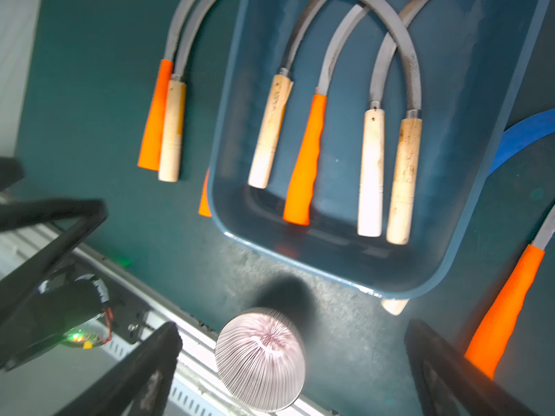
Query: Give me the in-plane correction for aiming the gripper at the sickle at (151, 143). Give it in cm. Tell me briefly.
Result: Shift it 19.1 centimeters left and 1.4 centimeters up.
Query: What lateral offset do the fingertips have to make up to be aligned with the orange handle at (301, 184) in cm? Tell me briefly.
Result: Just about 1.7 centimeters right.
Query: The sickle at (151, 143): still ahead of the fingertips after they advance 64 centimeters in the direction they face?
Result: Nope.
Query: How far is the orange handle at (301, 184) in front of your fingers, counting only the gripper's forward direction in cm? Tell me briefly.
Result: Around 19.4 centimeters forward.
